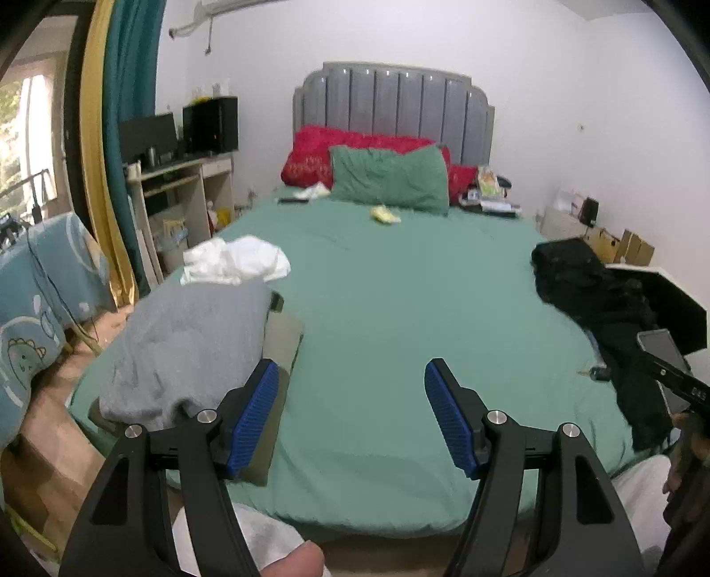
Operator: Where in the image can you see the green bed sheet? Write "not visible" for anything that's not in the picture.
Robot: (400, 311)
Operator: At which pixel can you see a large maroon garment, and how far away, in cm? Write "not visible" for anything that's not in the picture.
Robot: not visible
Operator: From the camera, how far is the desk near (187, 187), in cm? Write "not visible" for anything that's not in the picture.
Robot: around 158 cm
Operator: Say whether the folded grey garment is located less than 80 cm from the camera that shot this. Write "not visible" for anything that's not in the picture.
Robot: yes
